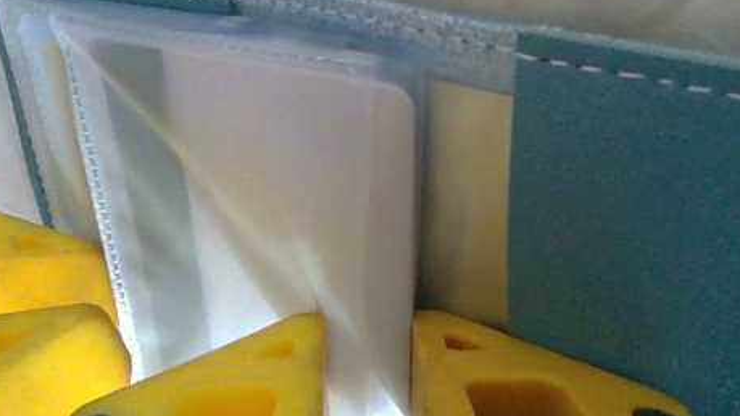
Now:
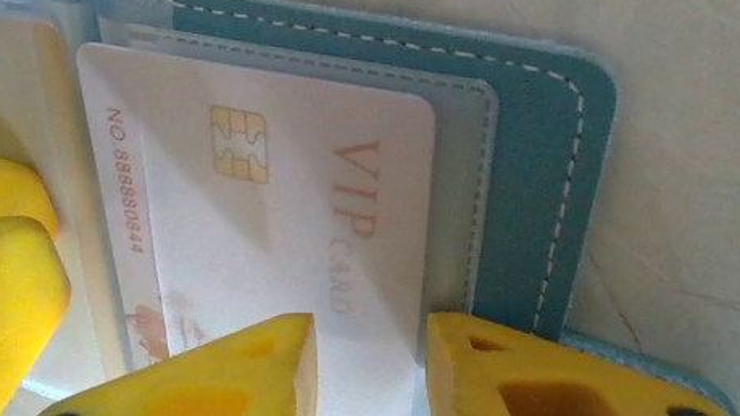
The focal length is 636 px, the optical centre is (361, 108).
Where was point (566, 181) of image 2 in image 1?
moved
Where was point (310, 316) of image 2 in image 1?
moved
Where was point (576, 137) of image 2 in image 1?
moved
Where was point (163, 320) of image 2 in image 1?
hidden
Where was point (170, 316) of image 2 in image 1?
hidden
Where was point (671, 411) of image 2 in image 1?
on the gripper
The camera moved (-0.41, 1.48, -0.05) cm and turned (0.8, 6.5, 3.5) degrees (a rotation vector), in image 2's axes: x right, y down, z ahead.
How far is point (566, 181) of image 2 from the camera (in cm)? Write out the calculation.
Same point in image 1: it moved, so can't triangulate
Estimated depth ≈ 7.7 cm
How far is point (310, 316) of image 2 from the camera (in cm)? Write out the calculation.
Same point in image 1: it moved, so can't triangulate
Estimated depth ≈ 8.8 cm
